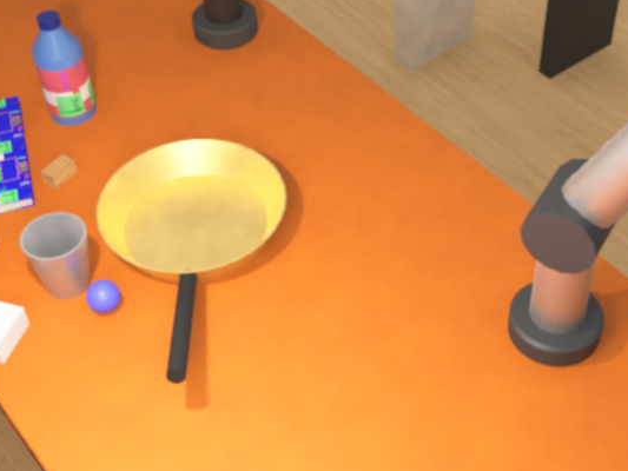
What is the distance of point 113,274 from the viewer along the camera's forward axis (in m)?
1.362

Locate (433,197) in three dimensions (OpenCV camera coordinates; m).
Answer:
(0.158, -0.051, 1.427)

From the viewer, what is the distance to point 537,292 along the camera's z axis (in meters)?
1.194

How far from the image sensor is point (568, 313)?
1191 millimetres

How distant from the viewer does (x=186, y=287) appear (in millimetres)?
1275

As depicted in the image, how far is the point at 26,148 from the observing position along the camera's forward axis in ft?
4.994

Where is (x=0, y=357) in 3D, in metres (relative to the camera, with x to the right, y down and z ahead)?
(-0.361, 0.140, 1.266)

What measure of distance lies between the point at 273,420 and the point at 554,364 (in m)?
0.325

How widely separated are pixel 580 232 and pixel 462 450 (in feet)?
0.903

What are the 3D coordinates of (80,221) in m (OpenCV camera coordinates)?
(-0.279, -0.016, 1.307)

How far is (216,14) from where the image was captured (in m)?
1.641

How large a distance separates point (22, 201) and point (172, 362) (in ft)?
1.315

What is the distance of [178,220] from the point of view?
1415 millimetres

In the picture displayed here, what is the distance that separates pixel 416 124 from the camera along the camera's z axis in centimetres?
152.9

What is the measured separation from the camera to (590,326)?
122.3 cm
